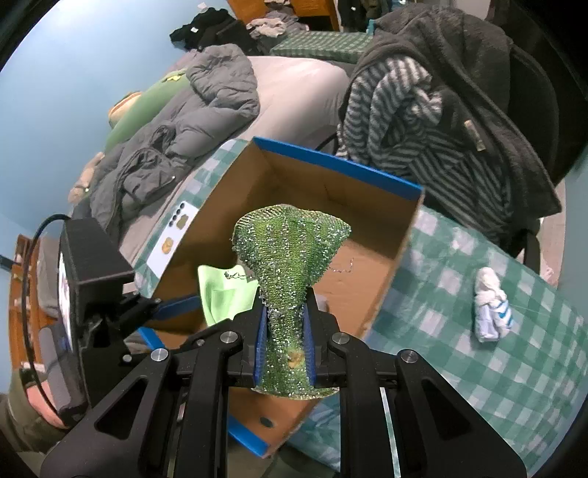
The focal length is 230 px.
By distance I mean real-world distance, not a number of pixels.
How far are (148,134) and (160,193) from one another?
18.44 inches

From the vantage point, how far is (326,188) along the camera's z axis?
30.2cm

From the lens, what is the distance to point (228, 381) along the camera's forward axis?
6.4cm

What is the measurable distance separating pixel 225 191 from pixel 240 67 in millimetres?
1075

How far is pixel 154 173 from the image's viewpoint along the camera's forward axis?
801 mm

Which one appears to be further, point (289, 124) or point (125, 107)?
point (125, 107)

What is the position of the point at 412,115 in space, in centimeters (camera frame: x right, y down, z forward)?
(22.2, -21.3, 30.6)

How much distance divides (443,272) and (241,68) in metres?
1.25

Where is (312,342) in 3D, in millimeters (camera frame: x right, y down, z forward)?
(10, 39, 78)

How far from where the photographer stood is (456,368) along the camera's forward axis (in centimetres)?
19.1

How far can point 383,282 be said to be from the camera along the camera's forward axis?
0.27 m

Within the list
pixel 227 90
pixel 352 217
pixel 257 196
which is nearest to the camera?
pixel 352 217

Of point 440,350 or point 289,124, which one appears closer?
point 440,350

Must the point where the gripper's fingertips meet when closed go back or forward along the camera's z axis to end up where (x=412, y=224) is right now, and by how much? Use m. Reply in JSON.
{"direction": "forward", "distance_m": 0.046}

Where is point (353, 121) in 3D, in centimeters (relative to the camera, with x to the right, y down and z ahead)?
(13.7, -23.3, 39.4)

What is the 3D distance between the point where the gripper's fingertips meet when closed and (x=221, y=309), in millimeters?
123

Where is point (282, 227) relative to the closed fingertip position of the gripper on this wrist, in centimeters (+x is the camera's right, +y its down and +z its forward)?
(-0.2, -4.2, -1.0)

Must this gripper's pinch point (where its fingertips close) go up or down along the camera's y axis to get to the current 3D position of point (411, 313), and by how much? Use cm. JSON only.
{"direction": "down", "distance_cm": 5.8}

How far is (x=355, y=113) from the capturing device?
37.8 cm

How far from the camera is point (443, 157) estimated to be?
0.36 metres

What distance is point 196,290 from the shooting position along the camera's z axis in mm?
311

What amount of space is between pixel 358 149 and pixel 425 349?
15.67 inches

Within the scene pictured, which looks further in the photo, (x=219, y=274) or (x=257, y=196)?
(x=257, y=196)

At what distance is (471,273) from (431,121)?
0.815 ft

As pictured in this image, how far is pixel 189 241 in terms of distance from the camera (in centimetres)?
27.0

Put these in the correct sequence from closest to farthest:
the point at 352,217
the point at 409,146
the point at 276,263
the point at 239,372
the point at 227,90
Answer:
the point at 239,372, the point at 276,263, the point at 352,217, the point at 409,146, the point at 227,90

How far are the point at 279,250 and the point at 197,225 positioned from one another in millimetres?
191
